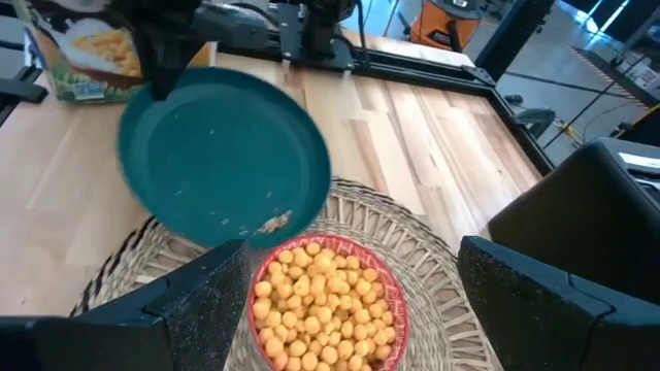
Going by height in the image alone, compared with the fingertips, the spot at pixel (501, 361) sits lower.
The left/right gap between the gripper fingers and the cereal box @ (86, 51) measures 0.269 metres left.
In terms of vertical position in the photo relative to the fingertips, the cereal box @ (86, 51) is further up.
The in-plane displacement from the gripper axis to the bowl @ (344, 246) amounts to 0.004 metres right and 0.093 metres down.
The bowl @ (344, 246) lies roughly 0.182 metres from the fingertips.
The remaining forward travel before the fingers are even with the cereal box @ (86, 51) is 0.285 metres.
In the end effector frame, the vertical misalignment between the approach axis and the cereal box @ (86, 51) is 0.069 metres up.
